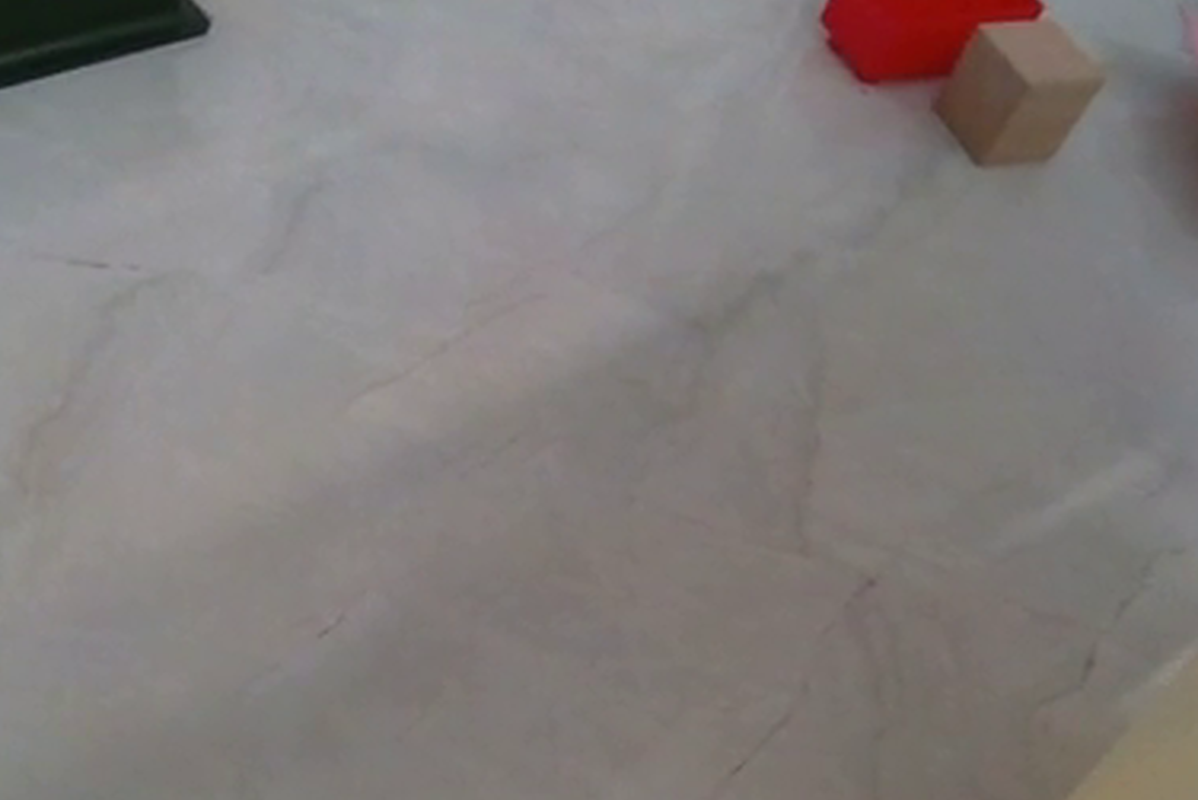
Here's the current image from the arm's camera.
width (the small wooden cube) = 3.9 cm
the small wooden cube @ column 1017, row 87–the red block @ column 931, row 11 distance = 4.3 cm
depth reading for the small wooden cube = 36.8 cm
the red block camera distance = 39.0 cm
